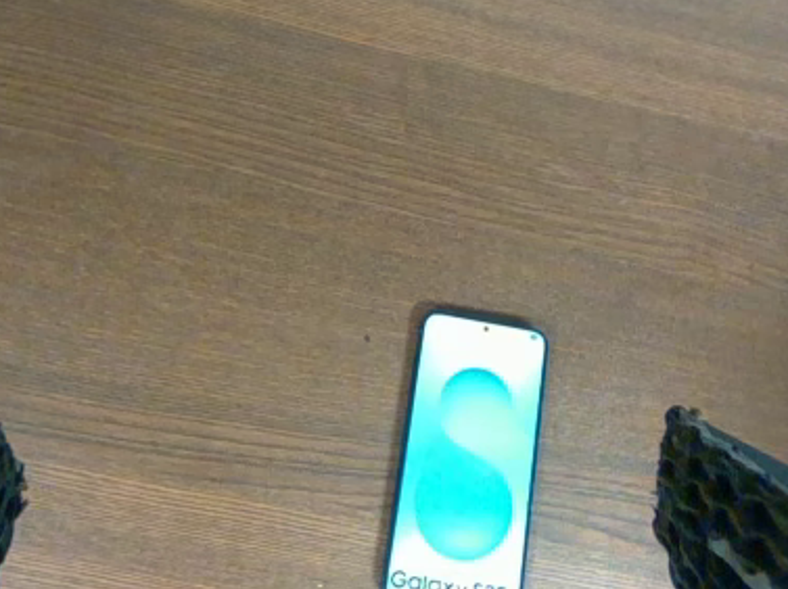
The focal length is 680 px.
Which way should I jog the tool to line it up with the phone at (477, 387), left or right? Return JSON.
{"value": "right"}

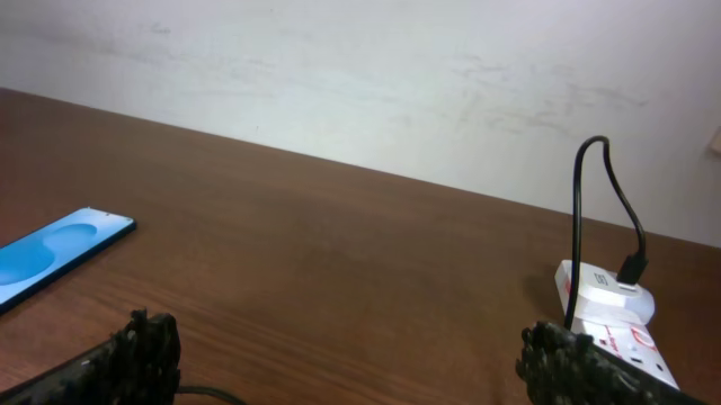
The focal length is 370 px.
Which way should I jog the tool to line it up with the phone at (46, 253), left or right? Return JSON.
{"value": "left"}

